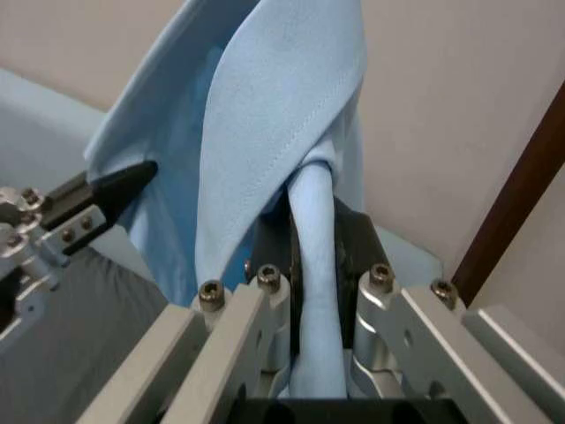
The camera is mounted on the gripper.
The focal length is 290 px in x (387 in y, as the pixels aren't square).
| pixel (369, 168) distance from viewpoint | 0.65 m |
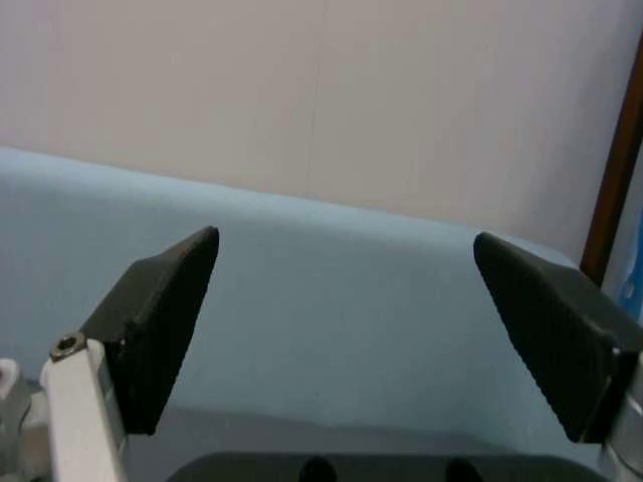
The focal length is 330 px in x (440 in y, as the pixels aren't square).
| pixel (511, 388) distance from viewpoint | 0.79 m |
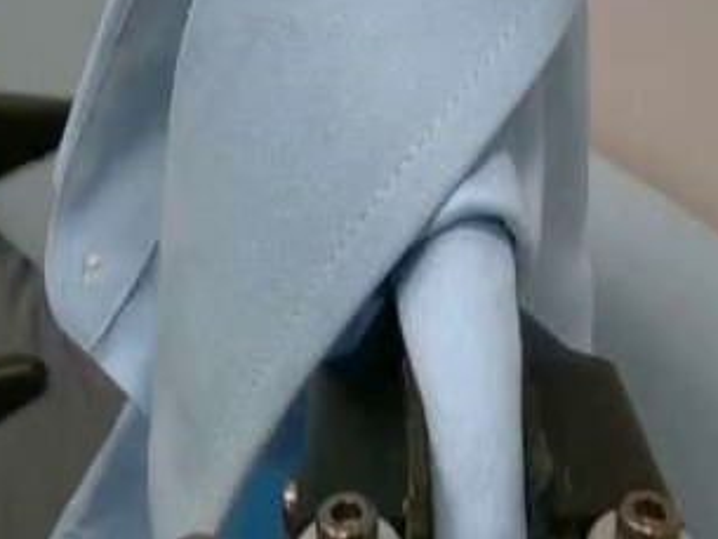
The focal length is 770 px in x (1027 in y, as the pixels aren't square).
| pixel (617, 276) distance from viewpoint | 0.58 m |
